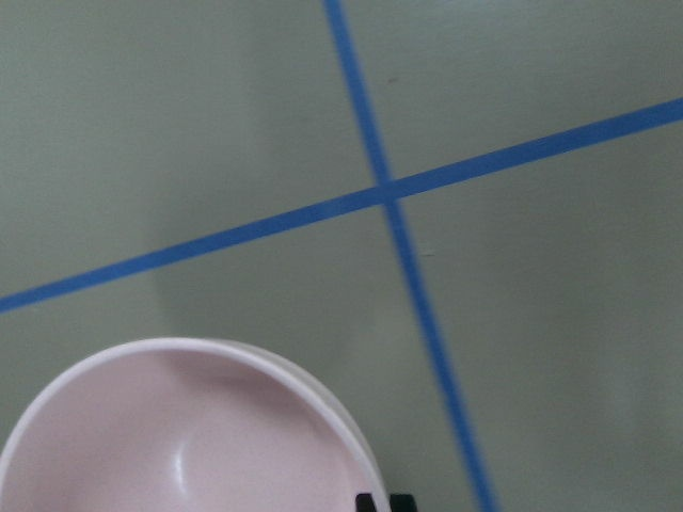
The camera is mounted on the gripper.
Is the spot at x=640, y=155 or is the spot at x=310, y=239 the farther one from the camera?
the spot at x=310, y=239
